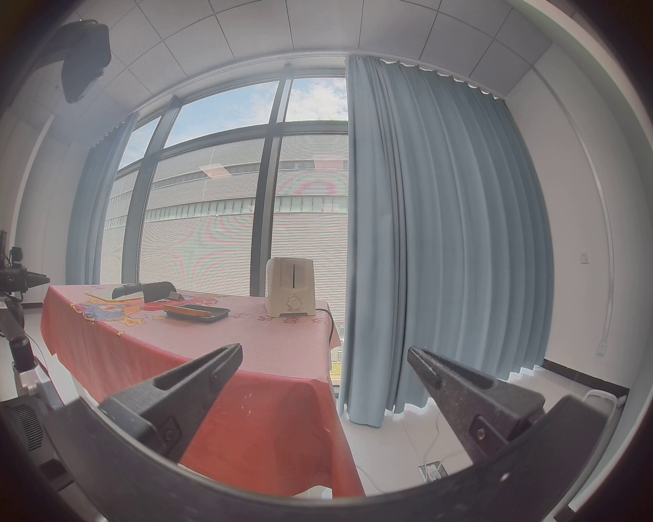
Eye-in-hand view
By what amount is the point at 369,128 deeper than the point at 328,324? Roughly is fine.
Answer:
45 cm
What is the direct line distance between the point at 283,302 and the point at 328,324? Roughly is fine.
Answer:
13 cm
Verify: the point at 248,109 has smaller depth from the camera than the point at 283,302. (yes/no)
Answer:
no
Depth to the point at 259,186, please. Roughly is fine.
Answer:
108 cm
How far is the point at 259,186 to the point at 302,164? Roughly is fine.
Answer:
36 cm
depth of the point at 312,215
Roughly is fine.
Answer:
118 cm
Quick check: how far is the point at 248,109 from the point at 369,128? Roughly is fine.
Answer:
119 cm
